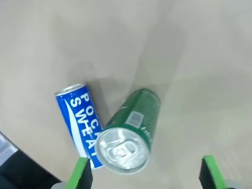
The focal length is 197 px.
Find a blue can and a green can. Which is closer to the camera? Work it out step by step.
Blue can: at (80, 122), depth: about 28.0 cm
Green can: at (127, 132), depth: about 16.9 cm
Comparison: 16.9 < 28.0
Closer to the camera: green can
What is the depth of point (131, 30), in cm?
26.0
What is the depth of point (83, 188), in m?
0.113
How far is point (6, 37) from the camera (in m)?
0.307
